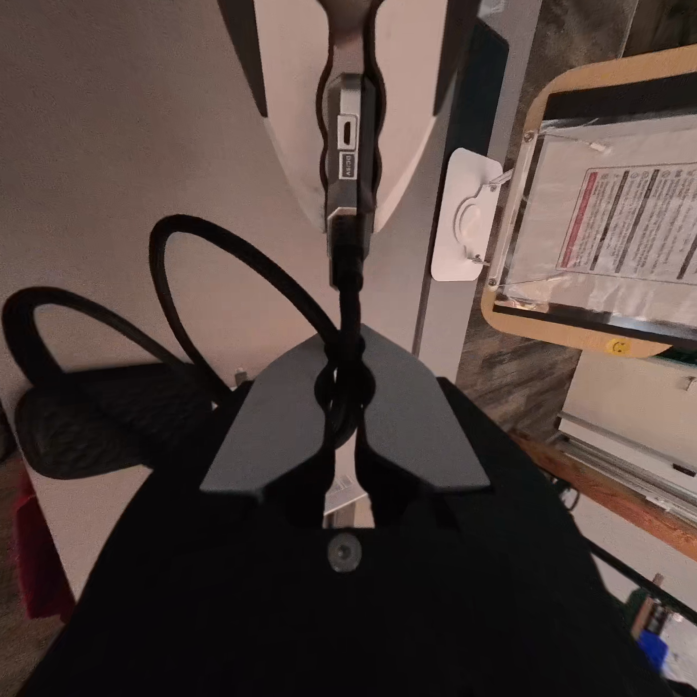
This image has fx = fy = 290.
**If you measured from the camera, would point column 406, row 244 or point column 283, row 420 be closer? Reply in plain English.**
Point column 283, row 420 is in front.

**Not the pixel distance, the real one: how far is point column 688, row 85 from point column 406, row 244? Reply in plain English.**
Best guess: 342 millimeters.

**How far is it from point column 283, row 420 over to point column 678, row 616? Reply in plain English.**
Just about 2899 millimeters.

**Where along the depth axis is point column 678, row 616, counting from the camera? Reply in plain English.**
Depth: 1669 millimeters.

